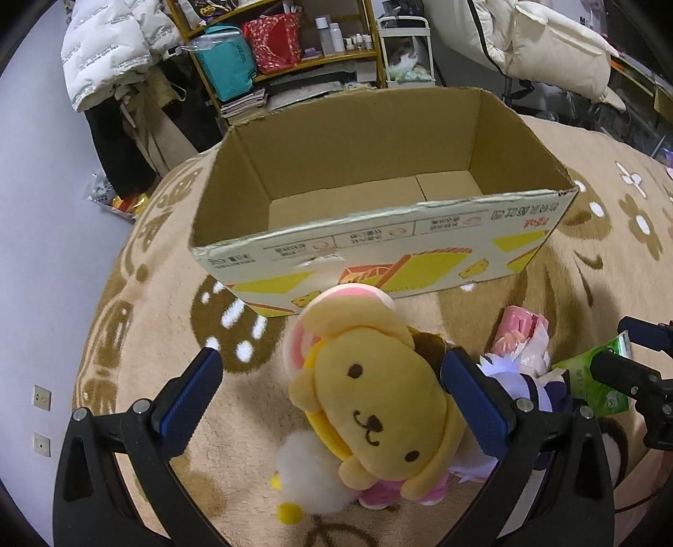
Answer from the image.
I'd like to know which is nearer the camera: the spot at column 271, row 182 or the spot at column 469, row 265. The spot at column 469, row 265
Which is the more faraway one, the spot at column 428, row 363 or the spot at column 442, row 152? The spot at column 442, row 152
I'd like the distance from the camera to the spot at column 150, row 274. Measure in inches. 11 in
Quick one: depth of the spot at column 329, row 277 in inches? 6 in
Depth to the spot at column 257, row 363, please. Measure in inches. 8 in
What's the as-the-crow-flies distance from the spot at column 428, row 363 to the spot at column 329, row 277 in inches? 3 in
